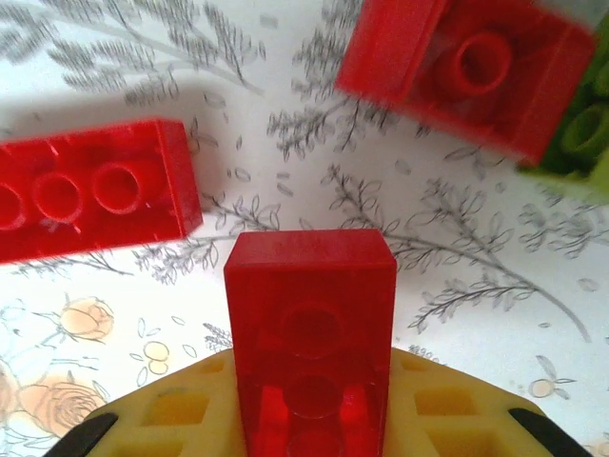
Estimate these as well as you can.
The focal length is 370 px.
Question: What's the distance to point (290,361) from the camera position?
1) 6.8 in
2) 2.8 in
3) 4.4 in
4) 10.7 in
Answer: 2) 2.8 in

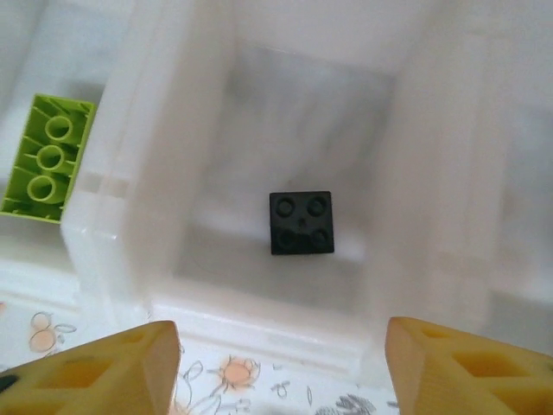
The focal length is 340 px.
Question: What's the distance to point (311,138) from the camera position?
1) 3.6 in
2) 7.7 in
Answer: 2) 7.7 in

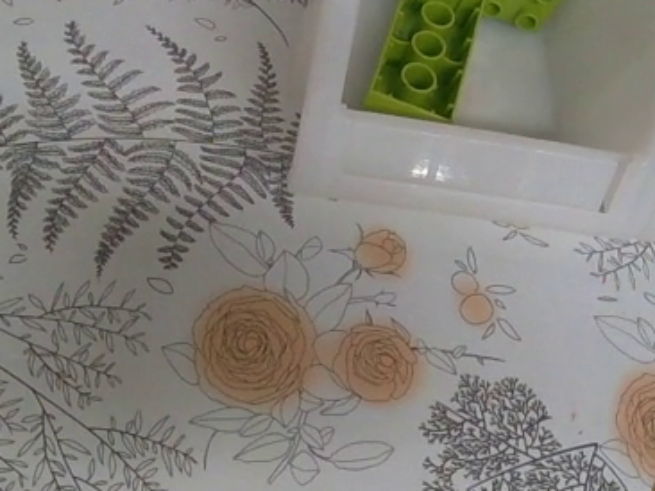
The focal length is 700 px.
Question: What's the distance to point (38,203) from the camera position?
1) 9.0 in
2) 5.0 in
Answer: 1) 9.0 in

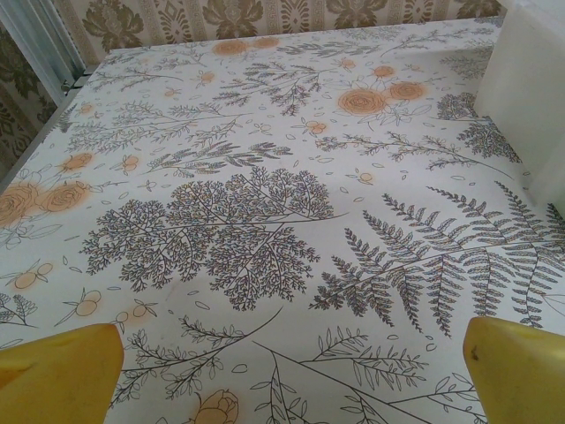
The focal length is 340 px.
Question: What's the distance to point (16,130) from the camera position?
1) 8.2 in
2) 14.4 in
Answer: 2) 14.4 in

